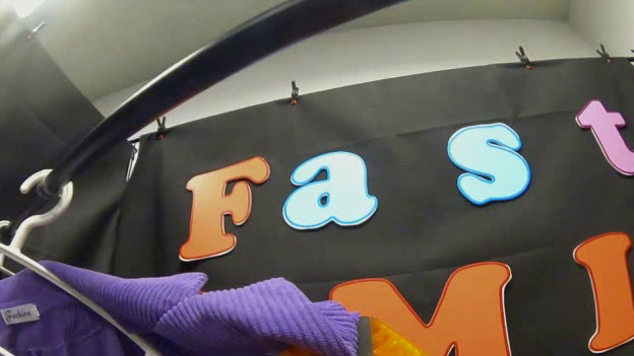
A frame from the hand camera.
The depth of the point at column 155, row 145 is 75.0 centimeters.
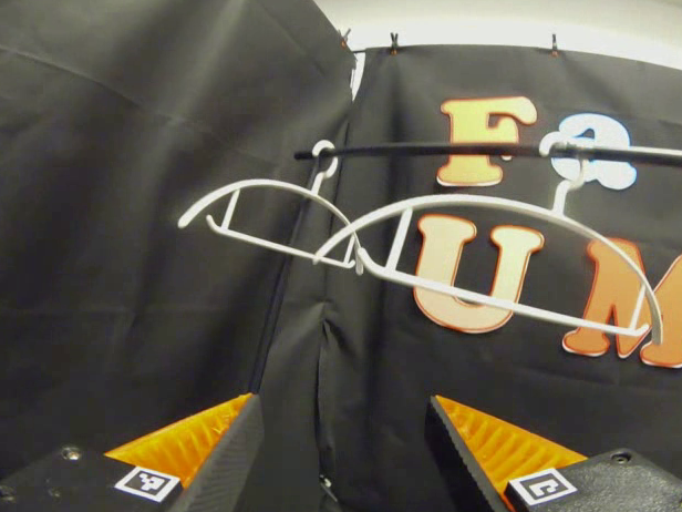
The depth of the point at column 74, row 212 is 41.2 centimeters.
